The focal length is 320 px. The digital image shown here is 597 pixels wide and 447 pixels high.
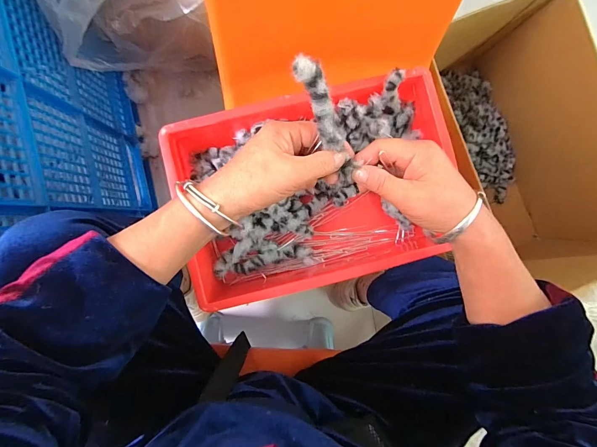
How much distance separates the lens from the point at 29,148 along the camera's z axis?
434mm

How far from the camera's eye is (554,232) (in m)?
0.791

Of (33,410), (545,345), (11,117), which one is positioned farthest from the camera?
(11,117)

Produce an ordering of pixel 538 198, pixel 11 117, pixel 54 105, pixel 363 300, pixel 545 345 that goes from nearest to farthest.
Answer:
pixel 545 345 → pixel 11 117 → pixel 54 105 → pixel 363 300 → pixel 538 198

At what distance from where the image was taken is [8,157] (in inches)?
15.67

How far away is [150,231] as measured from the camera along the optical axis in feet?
0.879

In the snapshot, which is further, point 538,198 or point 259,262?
point 538,198

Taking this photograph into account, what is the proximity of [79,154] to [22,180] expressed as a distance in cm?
14.5

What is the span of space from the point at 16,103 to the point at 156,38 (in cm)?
23.1

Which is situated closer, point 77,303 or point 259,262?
point 77,303

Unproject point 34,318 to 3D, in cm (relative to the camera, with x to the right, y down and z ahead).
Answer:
(-19.9, 7.2, 24.0)

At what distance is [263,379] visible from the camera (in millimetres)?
438

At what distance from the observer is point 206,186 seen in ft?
0.899

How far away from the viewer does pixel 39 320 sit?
241mm

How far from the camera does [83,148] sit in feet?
1.830

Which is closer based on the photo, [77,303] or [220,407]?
[77,303]

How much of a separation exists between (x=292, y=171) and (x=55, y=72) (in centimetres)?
51.3

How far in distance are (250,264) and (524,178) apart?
2.545 ft

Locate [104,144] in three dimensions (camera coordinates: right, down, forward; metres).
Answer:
(-0.394, -0.161, 0.648)

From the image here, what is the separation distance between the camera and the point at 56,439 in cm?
23.8

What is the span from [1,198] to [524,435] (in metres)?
0.605

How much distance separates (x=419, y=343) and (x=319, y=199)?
244mm

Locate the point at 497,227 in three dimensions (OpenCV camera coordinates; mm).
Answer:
(179, 4, 287)
